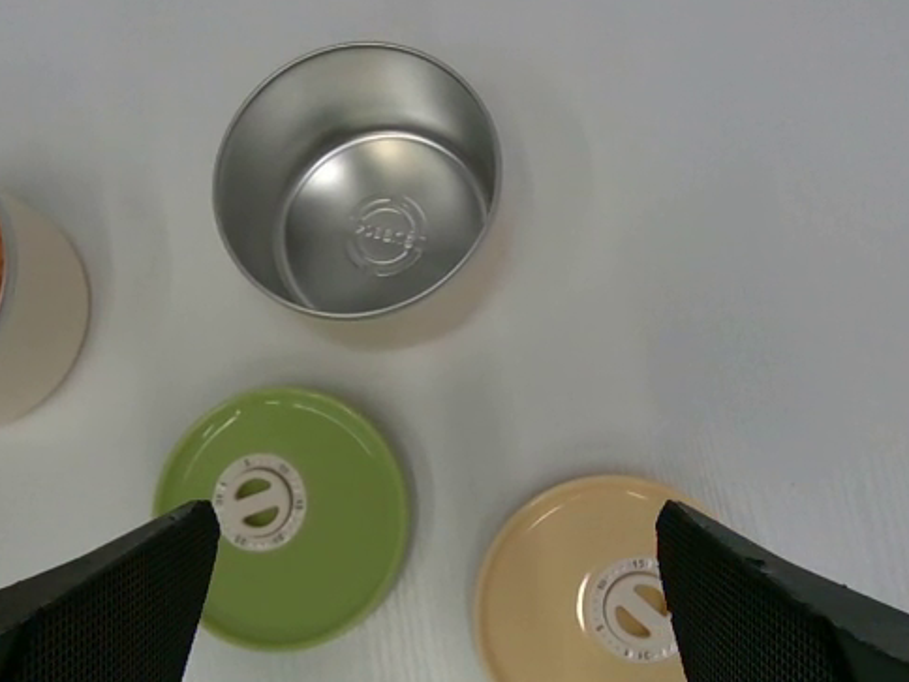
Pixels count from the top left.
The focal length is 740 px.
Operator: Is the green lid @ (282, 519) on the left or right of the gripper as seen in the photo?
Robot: left
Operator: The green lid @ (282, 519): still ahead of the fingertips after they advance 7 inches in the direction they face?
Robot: no
